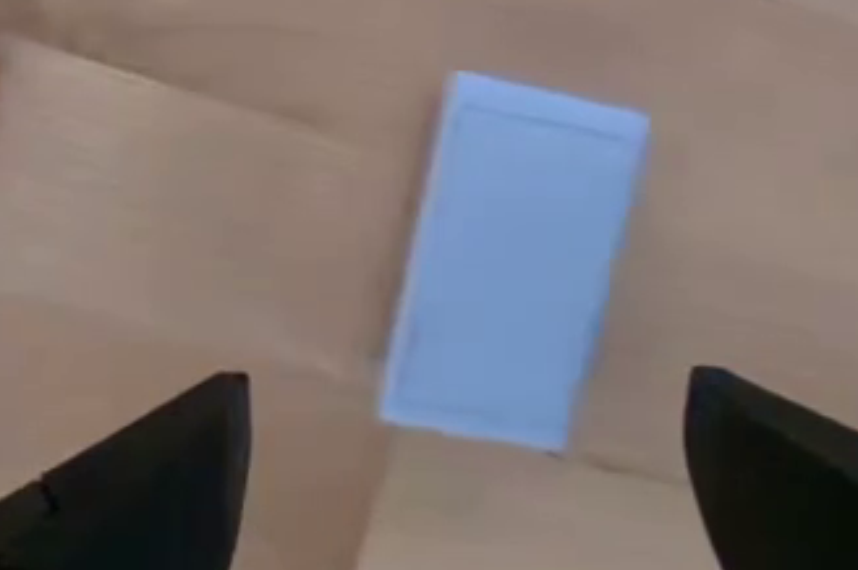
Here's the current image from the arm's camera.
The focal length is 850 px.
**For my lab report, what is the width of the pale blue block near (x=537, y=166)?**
3.5 cm

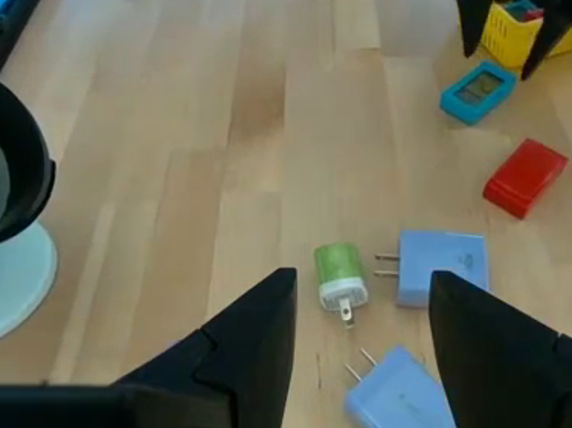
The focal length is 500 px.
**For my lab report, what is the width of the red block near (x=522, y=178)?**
3.4 cm

